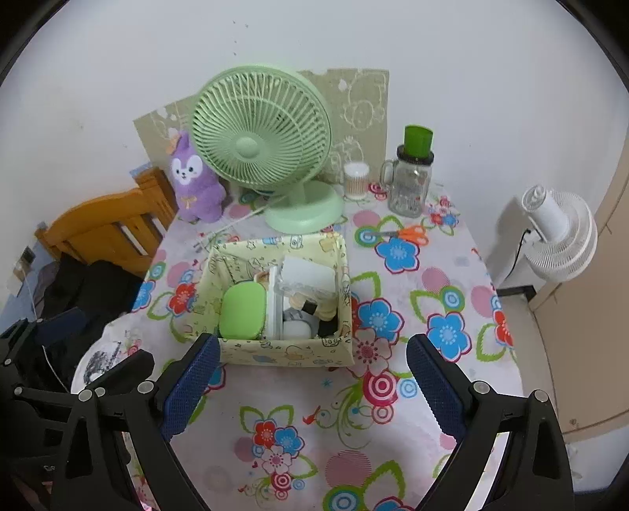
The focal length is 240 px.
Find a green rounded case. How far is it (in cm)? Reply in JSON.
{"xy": [241, 310], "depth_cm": 32.7}
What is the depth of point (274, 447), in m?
0.248
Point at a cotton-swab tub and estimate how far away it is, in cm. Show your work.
Location: (355, 181)
Endpoints: (343, 180), (369, 180)
Size in pixels = 369 − 343 = 26 px
Physical size ≈ 5.5 cm
Depth = focal length × physical size ÷ size in pixels = 240 × 5.5 ÷ 26 = 50.8 cm
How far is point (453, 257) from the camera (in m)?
0.400
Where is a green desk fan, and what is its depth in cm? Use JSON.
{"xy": [261, 149], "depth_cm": 28.8}
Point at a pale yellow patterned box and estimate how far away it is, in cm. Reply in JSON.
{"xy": [283, 352], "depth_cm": 24.7}
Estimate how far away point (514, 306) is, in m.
1.027
